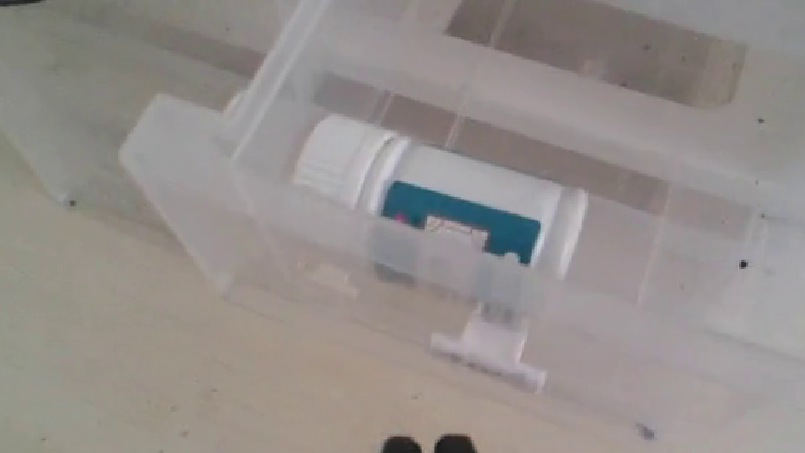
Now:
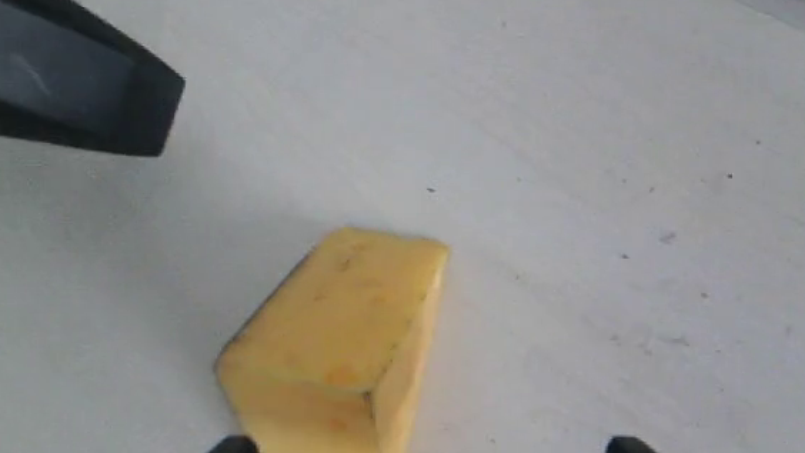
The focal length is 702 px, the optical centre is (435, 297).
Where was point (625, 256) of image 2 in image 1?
[161, 451]
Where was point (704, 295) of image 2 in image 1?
out of view
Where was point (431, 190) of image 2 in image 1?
[44, 439]
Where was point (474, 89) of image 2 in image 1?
[61, 366]
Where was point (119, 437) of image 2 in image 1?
out of view
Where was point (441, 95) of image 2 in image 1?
[40, 374]
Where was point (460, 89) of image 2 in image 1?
[52, 368]
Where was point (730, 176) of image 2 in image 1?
[215, 390]
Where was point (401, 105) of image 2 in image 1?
[14, 386]
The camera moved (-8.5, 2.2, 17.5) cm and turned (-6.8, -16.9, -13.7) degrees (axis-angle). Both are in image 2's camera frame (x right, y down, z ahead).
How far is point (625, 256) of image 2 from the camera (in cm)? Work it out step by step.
Same point in image 1: (161, 451)
Lens distortion: small
Corrected for the turn = (161, 451) rotated by (6.8, 16.9, 13.7) degrees = (365, 318)
Parallax in x = 365 - 625 = -260 px
Pixels from centre = 365 - 435 = -70 px
Depth = (focal length * move right - pixels from centre * move ahead) / parallax = (702 * (-8.5) - (-70) * 17.5) / (-260) = (-5967 - (-1225)) / (-260) = -4742 / (-260) = 18.2 cm
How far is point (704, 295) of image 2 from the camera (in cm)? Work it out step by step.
Same point in image 1: out of view, so can't triangulate
Depth by eye: about 18.0 cm
